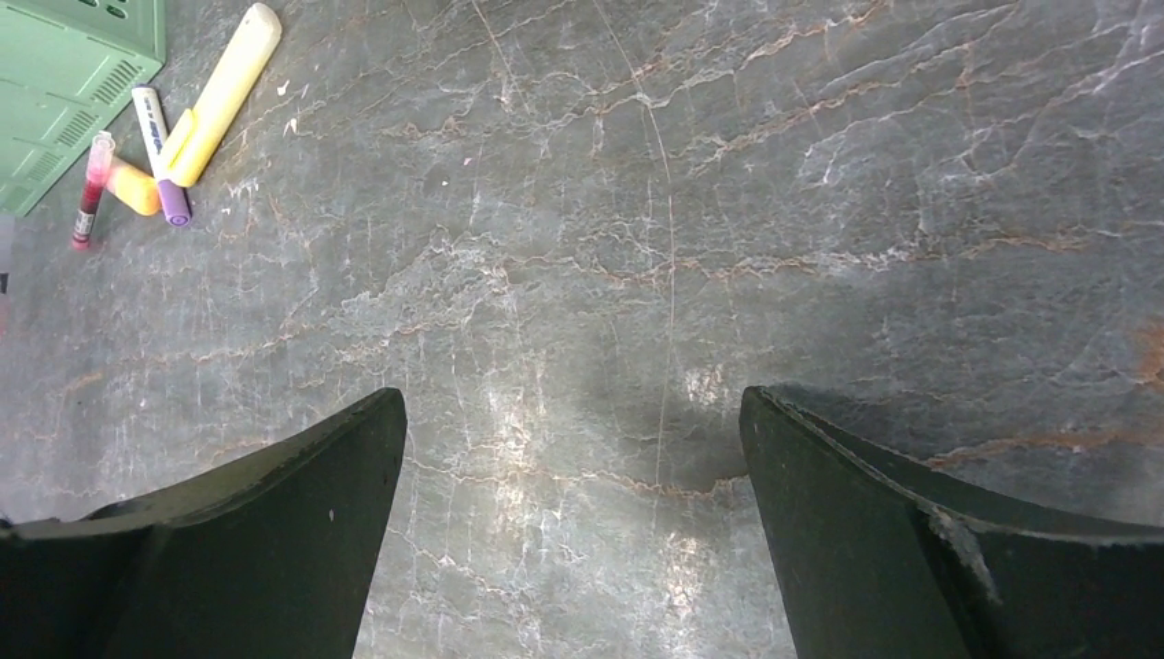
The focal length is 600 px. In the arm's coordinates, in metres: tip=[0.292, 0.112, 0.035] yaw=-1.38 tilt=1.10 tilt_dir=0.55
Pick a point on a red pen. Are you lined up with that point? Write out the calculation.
Red pen: at (103, 147)
Spot straight below the gripper: (632, 397)
Offset right in the image ≈ -0.366 m
Offset up in the image ≈ 0.155 m
Image right, in the arm's axes = (cos(yaw), sin(yaw)) = (cos(-1.38), sin(-1.38)) = (0.190, -0.982)
Image up, in the arm's axes = (-sin(yaw), cos(yaw)) = (0.982, 0.190)
Move = offset right * image right + offset up * image up = -0.366 * (0.190, -0.982) + 0.155 * (0.982, 0.190) = (0.083, 0.389) m
New position = tip + move = (0.292, 0.112) + (0.083, 0.389) = (0.375, 0.501) m
Distance to move = sqrt(0.083^2 + 0.389^2) = 0.398 m
Lined up (within 0.02 m)? 0.398 >= 0.02, so no
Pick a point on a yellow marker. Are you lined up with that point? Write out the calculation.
Yellow marker: at (131, 184)
Spot straight below the gripper: (632, 397)
Offset right in the image ≈ -0.353 m
Offset up in the image ≈ 0.131 m
Image right, in the arm's axes = (cos(yaw), sin(yaw)) = (cos(-1.38), sin(-1.38)) = (0.190, -0.982)
Image up, in the arm's axes = (-sin(yaw), cos(yaw)) = (0.982, 0.190)
Move = offset right * image right + offset up * image up = -0.353 * (0.190, -0.982) + 0.131 * (0.982, 0.190) = (0.062, 0.372) m
New position = tip + move = (0.292, 0.112) + (0.062, 0.372) = (0.354, 0.484) m
Distance to move = sqrt(0.062^2 + 0.372^2) = 0.377 m
Lined up (within 0.02 m)? 0.377 >= 0.02, so no
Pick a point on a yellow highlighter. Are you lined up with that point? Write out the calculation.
Yellow highlighter: at (195, 136)
Spot straight below the gripper: (632, 397)
Offset right in the image ≈ -0.271 m
Offset up in the image ≈ 0.144 m
Image right, in the arm's axes = (cos(yaw), sin(yaw)) = (cos(-1.38), sin(-1.38)) = (0.190, -0.982)
Image up, in the arm's axes = (-sin(yaw), cos(yaw)) = (0.982, 0.190)
Move = offset right * image right + offset up * image up = -0.271 * (0.190, -0.982) + 0.144 * (0.982, 0.190) = (0.090, 0.293) m
New position = tip + move = (0.292, 0.112) + (0.090, 0.293) = (0.382, 0.405) m
Distance to move = sqrt(0.090^2 + 0.293^2) = 0.307 m
Lined up (within 0.02 m)? 0.307 >= 0.02, so no
